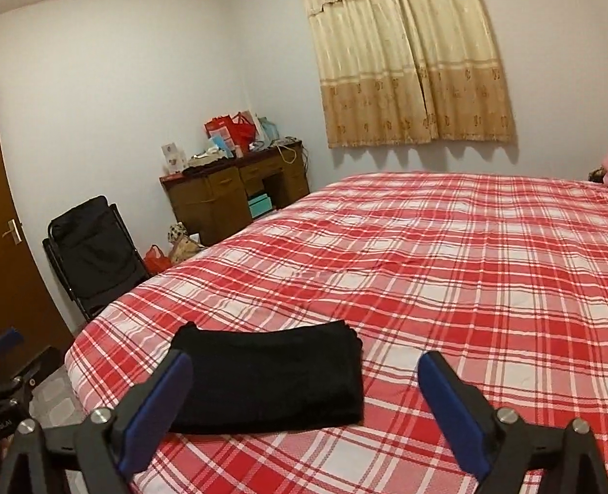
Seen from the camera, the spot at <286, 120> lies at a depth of 2.674 m.
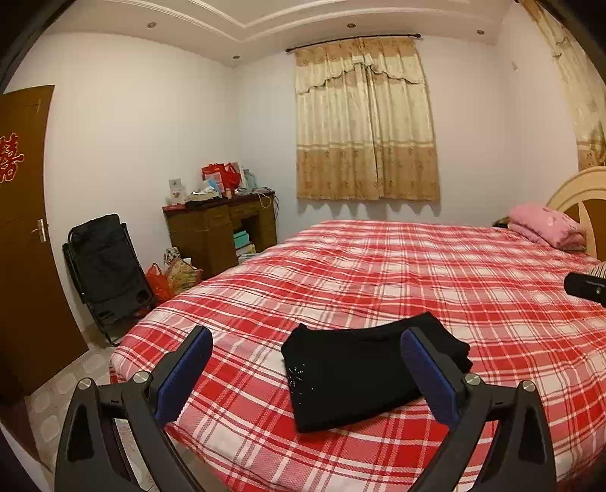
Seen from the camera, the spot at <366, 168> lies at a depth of 2.115 m.
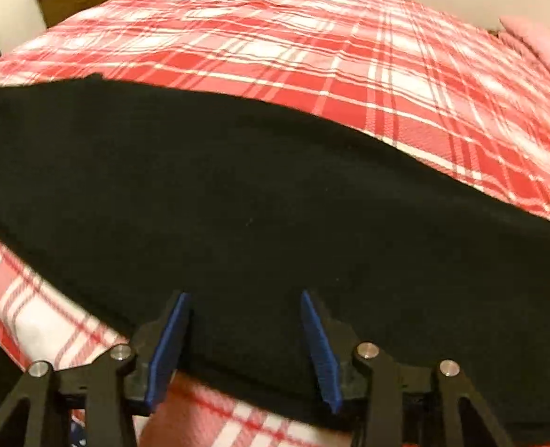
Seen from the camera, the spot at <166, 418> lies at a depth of 0.083 m.
